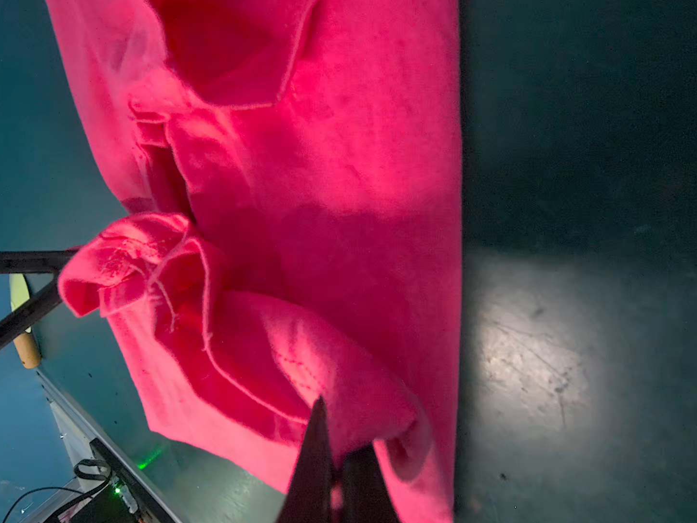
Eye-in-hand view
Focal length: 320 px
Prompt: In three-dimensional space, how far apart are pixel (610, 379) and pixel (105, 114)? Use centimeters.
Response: 22.3

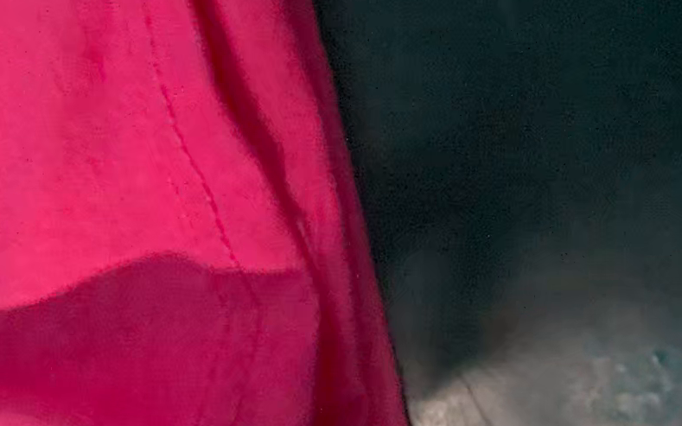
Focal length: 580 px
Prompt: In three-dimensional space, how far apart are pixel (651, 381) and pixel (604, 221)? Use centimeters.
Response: 2.9

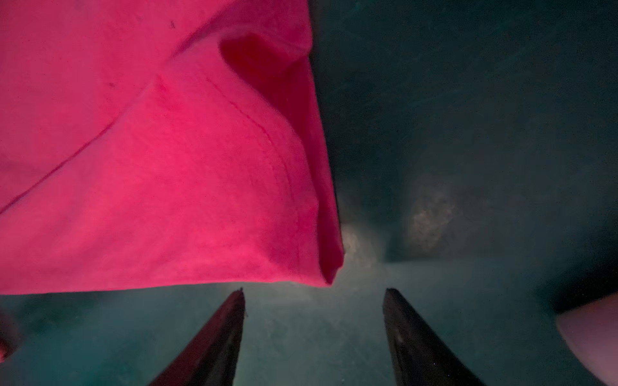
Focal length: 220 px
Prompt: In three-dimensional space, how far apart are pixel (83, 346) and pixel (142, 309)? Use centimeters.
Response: 10.0

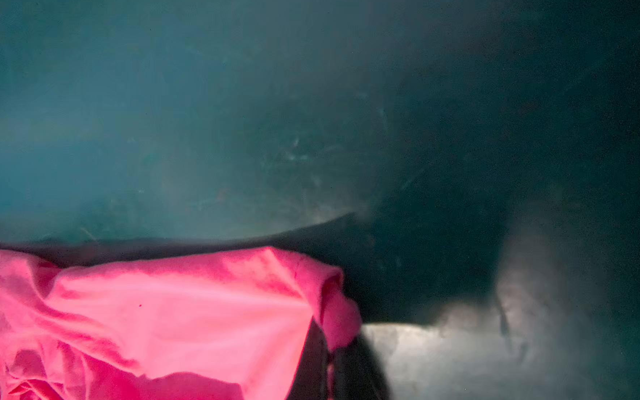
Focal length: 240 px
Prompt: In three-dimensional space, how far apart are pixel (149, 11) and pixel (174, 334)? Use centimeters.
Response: 13.3

